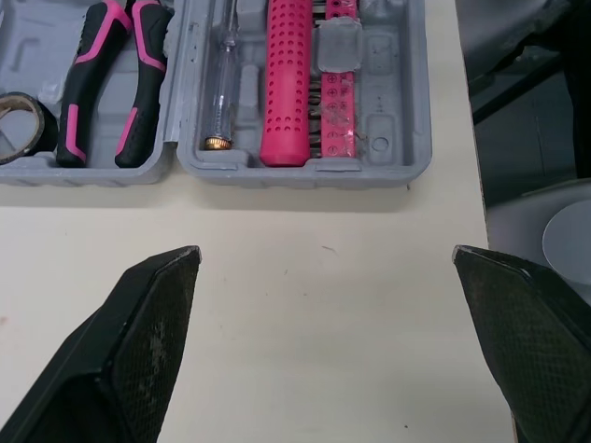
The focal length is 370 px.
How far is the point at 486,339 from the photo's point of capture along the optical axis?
85mm

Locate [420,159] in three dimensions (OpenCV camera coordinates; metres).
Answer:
(0.056, -0.027, 0.163)

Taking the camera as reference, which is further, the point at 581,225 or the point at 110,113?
the point at 581,225

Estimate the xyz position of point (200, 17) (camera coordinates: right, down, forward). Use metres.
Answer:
(-0.050, -0.108, 0.192)

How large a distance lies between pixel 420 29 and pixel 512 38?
203 millimetres

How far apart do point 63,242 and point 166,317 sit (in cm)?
14.8

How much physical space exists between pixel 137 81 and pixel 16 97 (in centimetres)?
6.8

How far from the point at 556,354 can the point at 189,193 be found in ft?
0.551

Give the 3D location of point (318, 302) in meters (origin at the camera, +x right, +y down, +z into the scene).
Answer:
(0.011, 0.038, 0.173)

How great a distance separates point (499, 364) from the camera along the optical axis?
0.262 ft

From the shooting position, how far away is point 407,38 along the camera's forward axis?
18.5cm

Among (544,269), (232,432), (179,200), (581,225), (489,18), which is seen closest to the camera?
(544,269)

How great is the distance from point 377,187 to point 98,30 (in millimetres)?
172

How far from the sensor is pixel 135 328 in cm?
6.2

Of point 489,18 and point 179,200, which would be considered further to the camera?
point 489,18

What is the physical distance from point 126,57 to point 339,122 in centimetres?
13.0

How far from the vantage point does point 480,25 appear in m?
0.329

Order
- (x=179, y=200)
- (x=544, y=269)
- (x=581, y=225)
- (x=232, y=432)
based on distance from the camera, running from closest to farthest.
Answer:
(x=544, y=269) → (x=232, y=432) → (x=179, y=200) → (x=581, y=225)

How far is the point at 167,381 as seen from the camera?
0.076m

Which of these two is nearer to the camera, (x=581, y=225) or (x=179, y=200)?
(x=179, y=200)

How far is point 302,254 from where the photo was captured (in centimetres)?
17.9

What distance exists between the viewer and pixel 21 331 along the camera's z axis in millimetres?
180

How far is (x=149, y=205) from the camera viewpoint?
0.191 m
